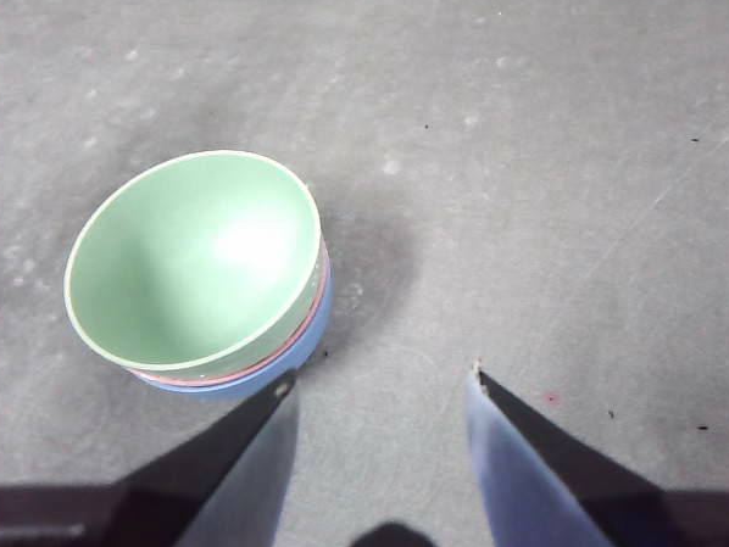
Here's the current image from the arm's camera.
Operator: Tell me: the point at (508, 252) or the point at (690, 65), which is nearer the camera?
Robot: the point at (508, 252)
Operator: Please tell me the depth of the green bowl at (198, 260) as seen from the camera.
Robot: 36.3 centimeters
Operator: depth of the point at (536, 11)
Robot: 49.5 centimeters
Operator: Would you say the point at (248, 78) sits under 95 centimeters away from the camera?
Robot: yes
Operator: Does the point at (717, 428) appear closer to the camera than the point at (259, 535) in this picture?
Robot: no
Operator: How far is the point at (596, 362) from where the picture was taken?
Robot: 32.2 centimeters
